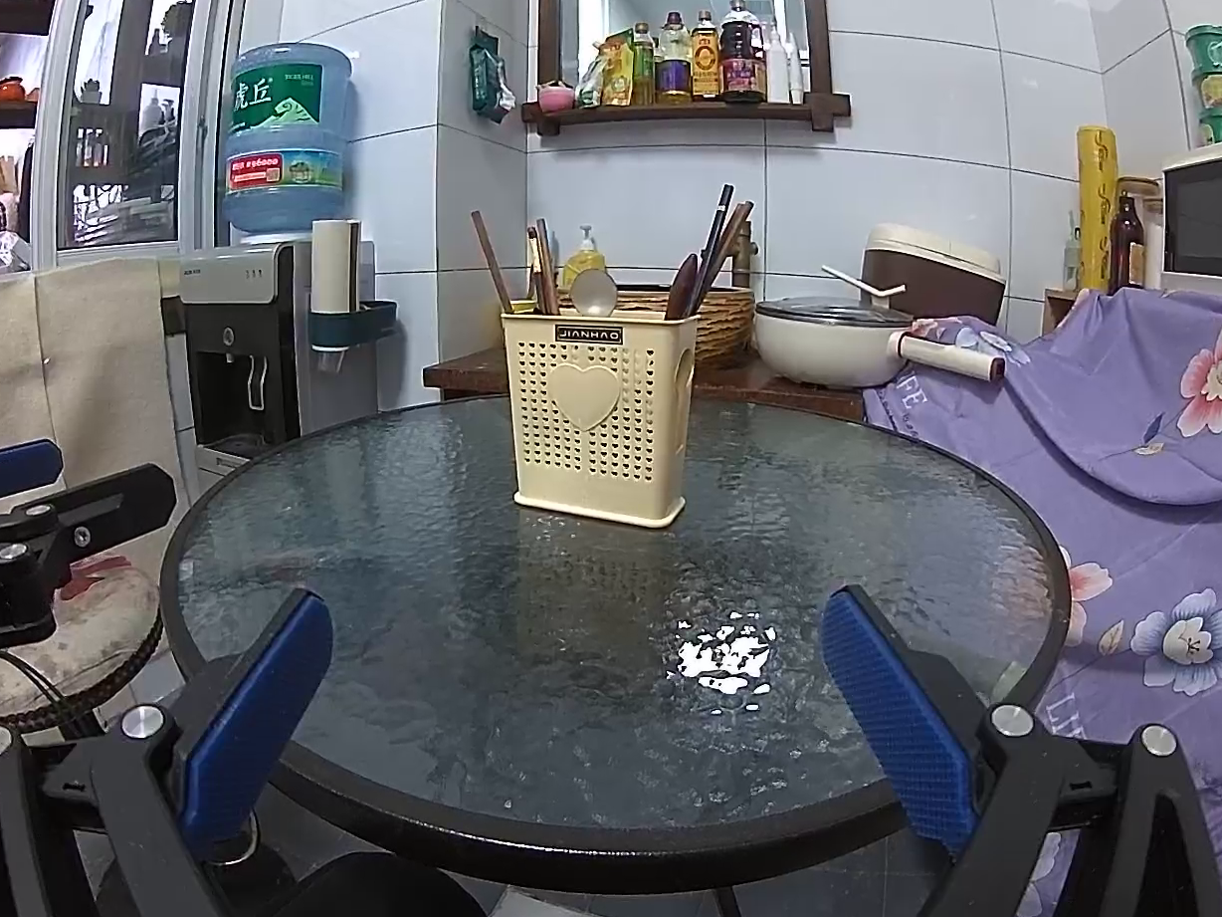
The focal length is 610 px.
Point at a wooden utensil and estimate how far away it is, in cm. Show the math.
Pixel: (682, 290)
Opposite edges: (675, 320), (688, 254)
Size in pixels = sqrt((688 - 675)^2 + (320 - 254)^2) = 67 px
Actual size: about 4.9 cm
Distance = focal length * actual size / size in pixels = 610 * 4.9 / 67 = 44.6 cm
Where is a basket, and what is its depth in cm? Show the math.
Pixel: (599, 393)
Opposite edges: (586, 514), (599, 318)
Size in pixels = sqrt((599 - 586)^2 + (514 - 318)^2) = 196 px
Actual size: about 15.5 cm
Distance = focal length * actual size / size in pixels = 610 * 15.5 / 196 = 48.2 cm
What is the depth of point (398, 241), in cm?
119.3
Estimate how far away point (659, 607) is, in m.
0.354
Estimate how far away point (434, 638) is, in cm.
31.9
